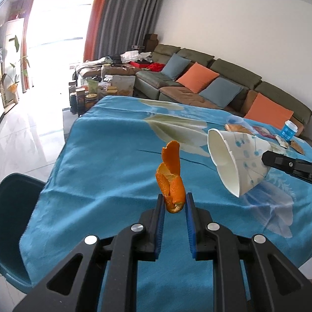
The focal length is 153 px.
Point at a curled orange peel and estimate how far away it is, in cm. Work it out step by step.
Position in the image: (170, 180)
Edge pixels: (156, 178), (180, 176)
Apparent span = sqrt((180 - 156)**2 + (178 - 176)**2) = 24 px
Physical span ~ 2.3 cm
Depth = focal length * physical span / apparent span = 153 * 2.3 / 24 = 14.7 cm
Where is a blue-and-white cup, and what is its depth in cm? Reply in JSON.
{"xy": [289, 129], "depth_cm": 44.2}
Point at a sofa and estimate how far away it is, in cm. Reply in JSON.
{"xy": [235, 73], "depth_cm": 154.7}
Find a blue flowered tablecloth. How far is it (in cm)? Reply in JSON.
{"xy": [112, 158], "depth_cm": 21.3}
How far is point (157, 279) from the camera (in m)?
0.111
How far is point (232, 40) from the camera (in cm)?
152.3
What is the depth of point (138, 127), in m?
0.270
